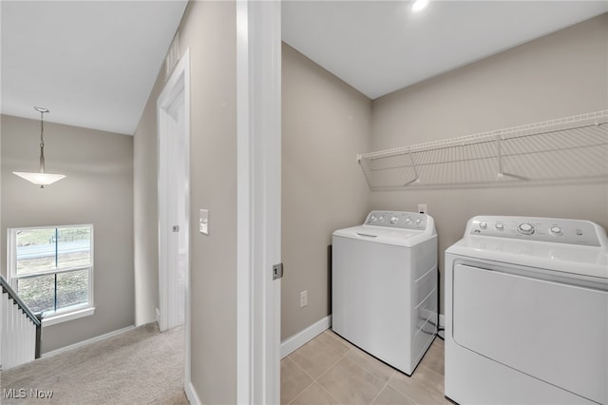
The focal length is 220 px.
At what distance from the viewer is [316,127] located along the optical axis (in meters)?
1.83

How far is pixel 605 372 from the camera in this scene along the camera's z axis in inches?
34.0

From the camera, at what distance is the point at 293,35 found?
1565mm

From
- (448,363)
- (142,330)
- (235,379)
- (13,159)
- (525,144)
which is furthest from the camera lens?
(13,159)

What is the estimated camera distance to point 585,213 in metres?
1.38

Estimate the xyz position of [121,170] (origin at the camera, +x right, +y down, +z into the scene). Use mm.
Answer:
(-3064, -533, 3688)

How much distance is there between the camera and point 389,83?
210cm

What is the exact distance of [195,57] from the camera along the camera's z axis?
3.95 ft

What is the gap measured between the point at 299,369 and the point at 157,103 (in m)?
2.43

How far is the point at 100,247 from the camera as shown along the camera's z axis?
349 cm

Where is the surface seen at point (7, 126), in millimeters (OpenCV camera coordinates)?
(-3834, -975, 2842)

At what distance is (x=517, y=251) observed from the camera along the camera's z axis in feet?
3.71

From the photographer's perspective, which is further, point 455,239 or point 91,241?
point 91,241

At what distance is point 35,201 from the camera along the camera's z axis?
304cm

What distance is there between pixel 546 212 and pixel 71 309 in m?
5.67

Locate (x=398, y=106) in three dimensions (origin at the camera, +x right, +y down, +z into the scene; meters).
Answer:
(0.94, -0.95, 2.20)

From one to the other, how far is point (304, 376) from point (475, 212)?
1.76 meters

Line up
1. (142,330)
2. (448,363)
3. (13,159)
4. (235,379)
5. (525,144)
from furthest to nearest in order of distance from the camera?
(13,159), (142,330), (525,144), (448,363), (235,379)

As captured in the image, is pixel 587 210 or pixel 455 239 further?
pixel 455 239

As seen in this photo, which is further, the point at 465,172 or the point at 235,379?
the point at 465,172

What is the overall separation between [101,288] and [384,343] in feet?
14.0

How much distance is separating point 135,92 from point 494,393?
12.1 ft

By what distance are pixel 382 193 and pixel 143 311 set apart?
134 inches
